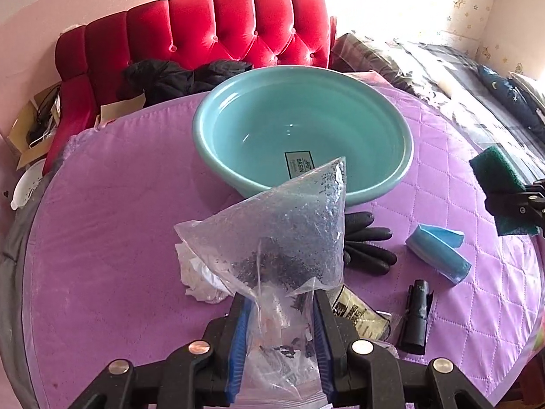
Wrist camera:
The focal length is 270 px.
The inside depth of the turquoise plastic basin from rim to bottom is 9.5 centimetres.
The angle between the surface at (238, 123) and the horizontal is 63°.
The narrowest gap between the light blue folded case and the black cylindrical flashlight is 3.4 centimetres.
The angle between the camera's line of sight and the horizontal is 54°.
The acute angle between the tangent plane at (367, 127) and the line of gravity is 11°.
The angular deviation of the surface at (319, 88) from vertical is 23°.
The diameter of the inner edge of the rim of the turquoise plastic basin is 25.3 centimetres.
